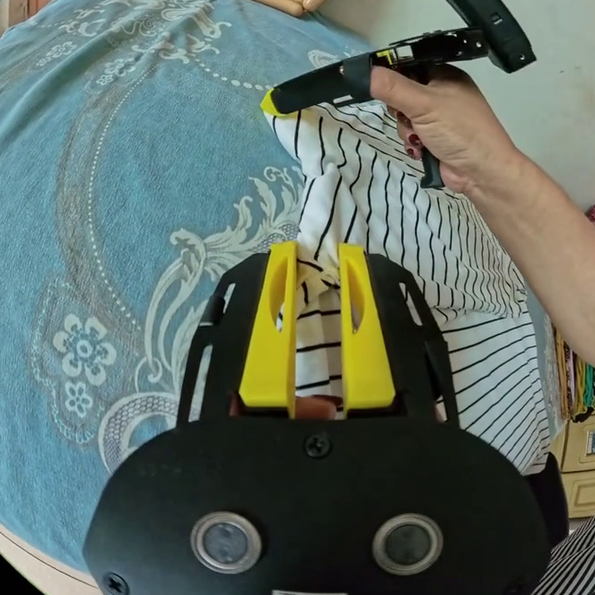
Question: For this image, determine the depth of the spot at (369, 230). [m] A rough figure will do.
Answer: 0.33 m

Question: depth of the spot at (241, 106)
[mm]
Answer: 308 mm

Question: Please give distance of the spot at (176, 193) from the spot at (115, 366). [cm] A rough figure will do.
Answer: 18 cm

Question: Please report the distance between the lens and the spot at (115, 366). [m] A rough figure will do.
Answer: 0.18 m

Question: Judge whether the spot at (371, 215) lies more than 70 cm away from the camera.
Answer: nope

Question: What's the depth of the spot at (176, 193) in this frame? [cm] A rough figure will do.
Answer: 24 cm

